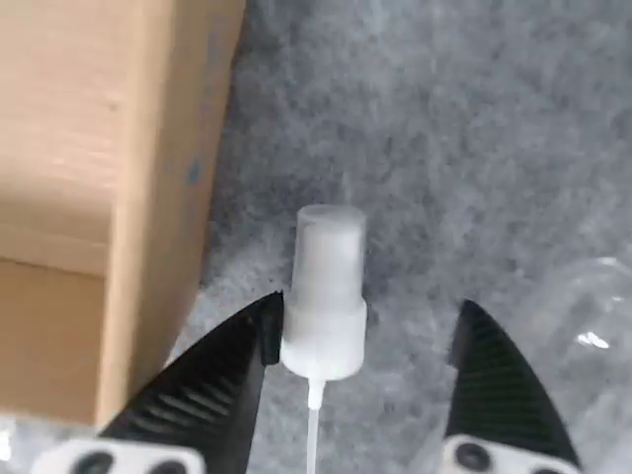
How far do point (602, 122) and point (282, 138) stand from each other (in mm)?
78

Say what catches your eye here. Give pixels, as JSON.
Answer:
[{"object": "box", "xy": [147, 149]}]

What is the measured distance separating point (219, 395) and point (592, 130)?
107mm

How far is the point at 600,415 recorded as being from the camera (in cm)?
14.1

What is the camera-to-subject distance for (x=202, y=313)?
0.430ft

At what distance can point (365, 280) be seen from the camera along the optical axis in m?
0.126

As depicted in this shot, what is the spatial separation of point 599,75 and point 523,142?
2.2cm

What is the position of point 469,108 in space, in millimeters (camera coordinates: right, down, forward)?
(35, -32, 108)

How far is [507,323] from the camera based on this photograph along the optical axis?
0.425 feet

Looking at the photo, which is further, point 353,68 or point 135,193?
point 353,68

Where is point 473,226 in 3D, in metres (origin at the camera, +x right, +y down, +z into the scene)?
(0.040, -0.003, 0.119)

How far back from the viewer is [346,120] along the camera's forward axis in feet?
0.362

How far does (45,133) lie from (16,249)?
0.116 feet

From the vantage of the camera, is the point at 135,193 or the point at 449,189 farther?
the point at 449,189

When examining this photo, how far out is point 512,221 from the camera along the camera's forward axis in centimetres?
11.8

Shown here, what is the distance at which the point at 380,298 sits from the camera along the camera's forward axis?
127 millimetres

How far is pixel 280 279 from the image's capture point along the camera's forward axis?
126mm
